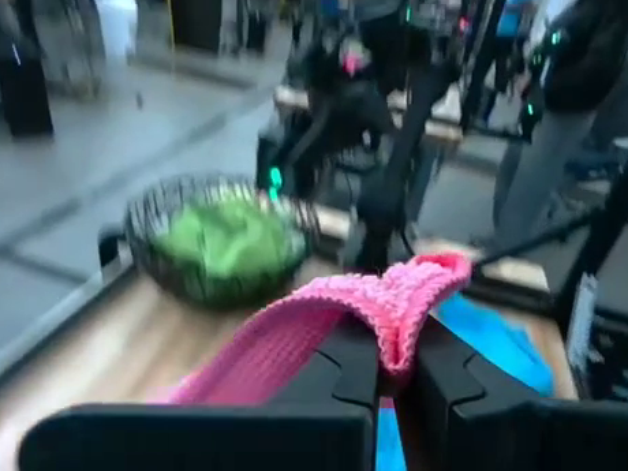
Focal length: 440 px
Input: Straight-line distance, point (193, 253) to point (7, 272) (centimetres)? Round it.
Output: 175
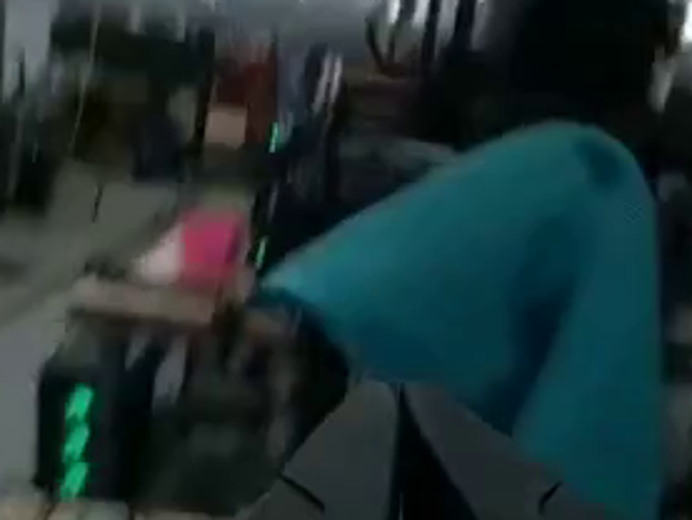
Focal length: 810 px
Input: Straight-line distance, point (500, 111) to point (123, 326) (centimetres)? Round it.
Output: 156
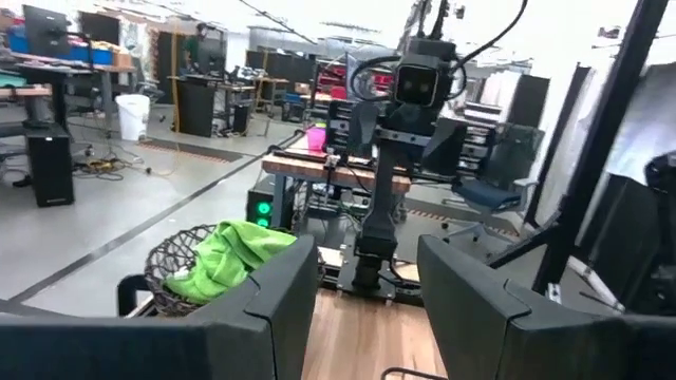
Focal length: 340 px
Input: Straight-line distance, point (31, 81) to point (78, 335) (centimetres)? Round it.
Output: 437
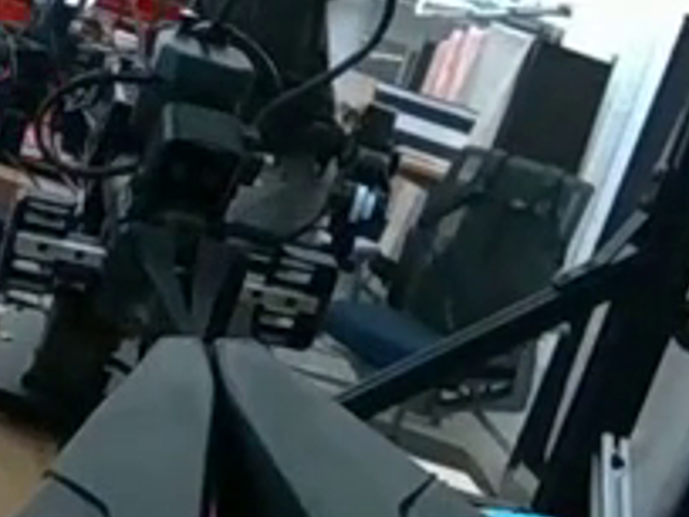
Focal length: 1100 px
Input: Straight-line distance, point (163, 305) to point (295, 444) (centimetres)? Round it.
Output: 48
